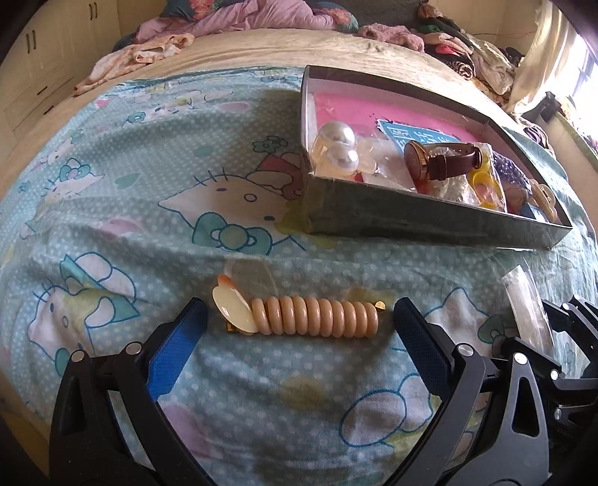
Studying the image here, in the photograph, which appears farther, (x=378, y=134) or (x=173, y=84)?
(x=173, y=84)

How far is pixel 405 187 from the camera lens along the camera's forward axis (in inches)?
5.51

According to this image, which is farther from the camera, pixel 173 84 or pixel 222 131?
pixel 173 84

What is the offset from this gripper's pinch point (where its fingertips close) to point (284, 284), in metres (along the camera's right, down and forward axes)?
(-0.006, -0.013, -0.025)

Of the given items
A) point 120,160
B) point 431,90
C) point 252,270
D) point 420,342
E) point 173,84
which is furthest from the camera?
point 431,90

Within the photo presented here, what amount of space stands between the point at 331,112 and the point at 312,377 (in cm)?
23.2

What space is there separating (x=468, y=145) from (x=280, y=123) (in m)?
0.17

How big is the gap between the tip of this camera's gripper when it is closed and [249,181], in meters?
0.08

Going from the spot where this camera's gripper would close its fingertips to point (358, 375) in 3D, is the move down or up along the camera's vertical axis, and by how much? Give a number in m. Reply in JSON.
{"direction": "down", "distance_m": 0.028}

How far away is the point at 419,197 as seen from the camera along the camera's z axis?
96 millimetres

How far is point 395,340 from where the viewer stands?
100 millimetres

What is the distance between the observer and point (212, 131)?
0.591 ft

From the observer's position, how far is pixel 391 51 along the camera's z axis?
2.209 feet

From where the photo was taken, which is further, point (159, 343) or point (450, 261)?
point (450, 261)

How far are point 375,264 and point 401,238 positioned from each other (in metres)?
0.03

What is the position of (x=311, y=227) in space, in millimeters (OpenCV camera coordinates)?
(7, -6, 123)

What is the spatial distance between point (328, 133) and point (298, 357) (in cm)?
12.2

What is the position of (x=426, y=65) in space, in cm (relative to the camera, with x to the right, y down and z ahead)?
(51.7, -69.7, 62.3)

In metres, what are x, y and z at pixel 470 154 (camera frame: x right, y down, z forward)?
(0.126, -0.061, 0.125)

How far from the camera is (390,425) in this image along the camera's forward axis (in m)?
0.08

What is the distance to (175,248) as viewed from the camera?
0.10 m

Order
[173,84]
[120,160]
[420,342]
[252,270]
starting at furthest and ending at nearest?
[173,84]
[120,160]
[252,270]
[420,342]

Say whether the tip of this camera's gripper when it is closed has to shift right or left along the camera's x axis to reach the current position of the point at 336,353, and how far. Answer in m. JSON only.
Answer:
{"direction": "right", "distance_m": 0.018}

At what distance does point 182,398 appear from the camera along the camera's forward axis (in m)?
0.07

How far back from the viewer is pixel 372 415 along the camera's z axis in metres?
0.08

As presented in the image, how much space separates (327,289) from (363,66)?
51.1cm

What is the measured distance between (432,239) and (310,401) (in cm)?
11.4
